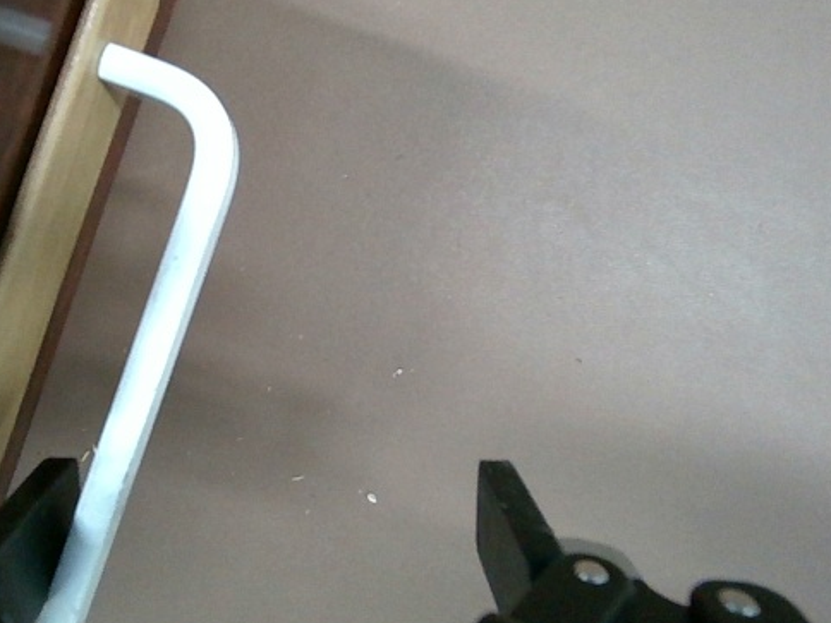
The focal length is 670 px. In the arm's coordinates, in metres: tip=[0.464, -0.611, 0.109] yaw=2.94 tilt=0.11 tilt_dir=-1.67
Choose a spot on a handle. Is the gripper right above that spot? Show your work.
Handle: pixel (174, 272)
Going straight down, the gripper lands at: (302, 399)
Gap right in the picture ≈ -0.016 m
Gap up in the picture ≈ 0.057 m
Picture right, in the arm's axes = (cos(yaw), sin(yaw)) = (cos(2.94), sin(2.94)) = (-0.980, 0.200)
Picture up, in the arm's axes = (-sin(yaw), cos(yaw)) = (-0.200, -0.980)
Move = gap right × picture right + gap up × picture up = -0.016 × (-0.980, 0.200) + 0.057 × (-0.200, -0.980) = (0.004, -0.059) m
Goal = tip + move = (0.464, -0.611) + (0.004, -0.059) = (0.468, -0.670) m
Distance to move = √(0.004² + (-0.059)²) = 0.059 m
Lined up (within 0.02 m)? 0.059 ≥ 0.02, so no
